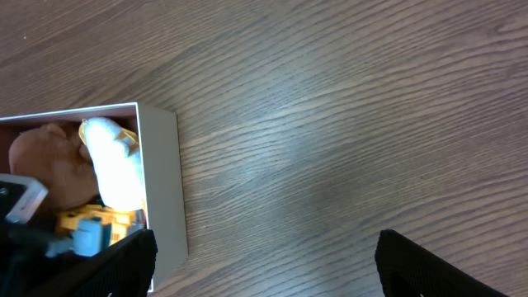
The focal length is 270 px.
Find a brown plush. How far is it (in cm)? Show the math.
Pixel: (45, 165)
Edges: (38, 128), (65, 209)
Size in the image = √((65 − 38)² + (209 − 128)²) = 85 px
Physical size ≈ 10.0 cm
Depth = focal length × physical size / size in the image = 270 × 10.0 / 85 = 31.8 cm
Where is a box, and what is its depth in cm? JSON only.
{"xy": [161, 181], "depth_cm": 30.0}
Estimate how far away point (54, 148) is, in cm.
30.7
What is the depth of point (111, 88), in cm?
37.3
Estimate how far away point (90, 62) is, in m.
0.378
